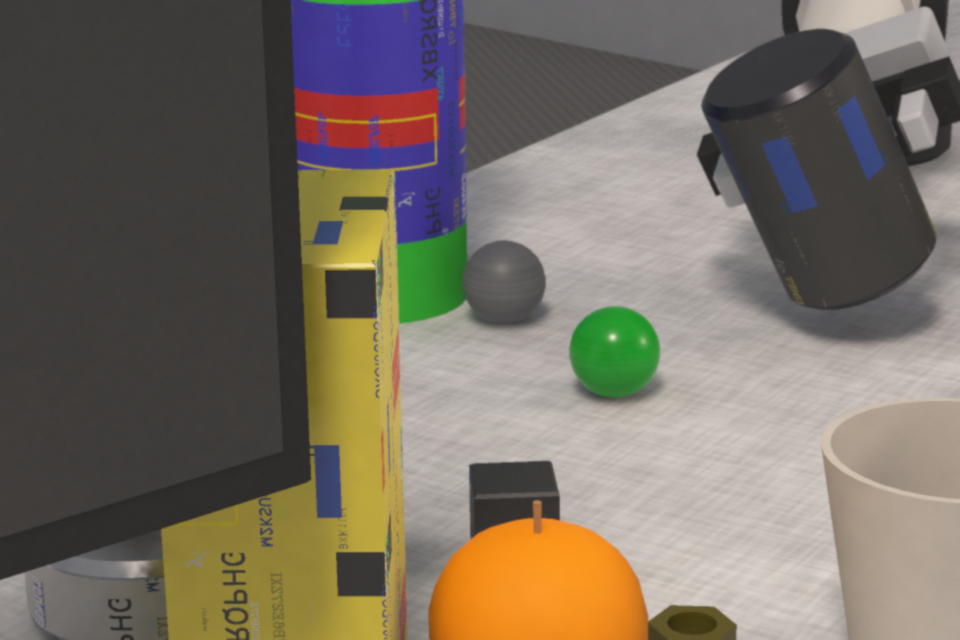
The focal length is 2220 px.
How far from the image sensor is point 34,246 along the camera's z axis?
0.53 metres

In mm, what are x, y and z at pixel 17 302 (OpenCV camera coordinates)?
(-110, -4, 532)

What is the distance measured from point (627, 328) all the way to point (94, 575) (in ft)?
0.97

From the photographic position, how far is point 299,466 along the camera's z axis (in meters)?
0.60

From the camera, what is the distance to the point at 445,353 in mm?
1026

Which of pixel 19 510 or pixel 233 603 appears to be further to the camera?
pixel 233 603

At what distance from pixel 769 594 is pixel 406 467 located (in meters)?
0.18

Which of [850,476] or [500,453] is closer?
[850,476]

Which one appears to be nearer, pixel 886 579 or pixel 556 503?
pixel 886 579

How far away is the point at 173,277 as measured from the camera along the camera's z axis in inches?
21.96

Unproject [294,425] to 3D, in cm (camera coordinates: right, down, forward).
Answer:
(-5.0, 2.8, 59.5)

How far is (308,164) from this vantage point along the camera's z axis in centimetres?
105.0

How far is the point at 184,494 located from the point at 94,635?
0.19 metres

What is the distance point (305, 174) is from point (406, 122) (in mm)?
343

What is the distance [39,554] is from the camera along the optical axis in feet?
1.82

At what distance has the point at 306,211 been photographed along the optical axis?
657 millimetres

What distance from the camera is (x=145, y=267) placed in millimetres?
552
